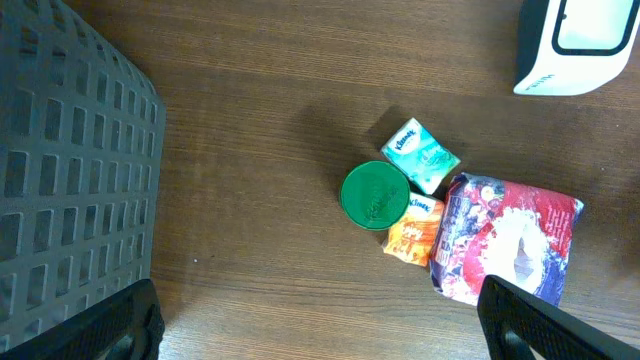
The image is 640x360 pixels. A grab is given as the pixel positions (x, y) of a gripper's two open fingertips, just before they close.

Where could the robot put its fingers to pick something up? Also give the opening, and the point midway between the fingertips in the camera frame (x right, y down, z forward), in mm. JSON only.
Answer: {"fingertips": [[364, 235], [377, 153]], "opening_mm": 87, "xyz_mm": [51, 14, 338]}

